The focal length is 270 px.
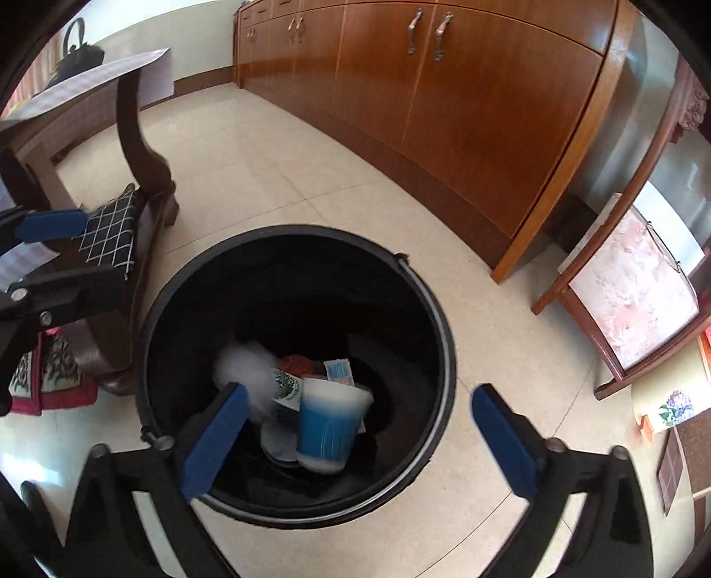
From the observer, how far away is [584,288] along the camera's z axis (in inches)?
17.02

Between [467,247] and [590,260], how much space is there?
309 millimetres

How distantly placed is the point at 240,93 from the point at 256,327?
2003 mm

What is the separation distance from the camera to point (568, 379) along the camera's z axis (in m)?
0.455

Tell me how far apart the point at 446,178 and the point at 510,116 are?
235 millimetres

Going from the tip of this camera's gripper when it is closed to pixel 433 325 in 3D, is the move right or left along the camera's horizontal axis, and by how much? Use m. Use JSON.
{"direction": "right", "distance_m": 0.056}

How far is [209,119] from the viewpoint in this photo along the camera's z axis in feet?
3.410

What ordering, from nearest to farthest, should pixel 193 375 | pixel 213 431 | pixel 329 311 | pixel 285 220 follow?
pixel 213 431 < pixel 193 375 < pixel 329 311 < pixel 285 220

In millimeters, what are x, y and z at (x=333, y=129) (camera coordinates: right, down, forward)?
(-93, -653, 850)

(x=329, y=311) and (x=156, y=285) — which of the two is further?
(x=156, y=285)

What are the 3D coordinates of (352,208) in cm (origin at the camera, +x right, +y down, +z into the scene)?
(-1.7, -24.4, 65.2)

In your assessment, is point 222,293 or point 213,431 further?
point 222,293

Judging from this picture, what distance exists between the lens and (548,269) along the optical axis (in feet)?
2.112

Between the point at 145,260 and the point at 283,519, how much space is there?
0.483 metres

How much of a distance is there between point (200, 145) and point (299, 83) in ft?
1.628

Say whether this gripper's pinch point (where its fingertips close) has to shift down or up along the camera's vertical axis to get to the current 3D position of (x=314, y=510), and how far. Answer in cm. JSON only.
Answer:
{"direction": "down", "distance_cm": 7.7}

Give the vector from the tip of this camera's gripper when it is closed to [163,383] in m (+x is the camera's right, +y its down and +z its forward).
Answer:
(-0.157, 0.025, 0.042)

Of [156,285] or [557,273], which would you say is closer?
[156,285]

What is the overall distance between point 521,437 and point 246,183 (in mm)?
823

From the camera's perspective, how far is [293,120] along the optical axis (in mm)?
1004

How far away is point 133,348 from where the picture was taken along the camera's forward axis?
0.969 feet

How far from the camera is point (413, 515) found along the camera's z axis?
0.304m

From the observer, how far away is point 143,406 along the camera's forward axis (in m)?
0.134

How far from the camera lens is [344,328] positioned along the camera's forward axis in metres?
0.346

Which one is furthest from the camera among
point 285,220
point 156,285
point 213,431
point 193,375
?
point 285,220

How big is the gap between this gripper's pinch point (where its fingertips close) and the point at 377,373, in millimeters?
212

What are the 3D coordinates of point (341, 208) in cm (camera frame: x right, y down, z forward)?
(-4.3, -24.3, 65.0)
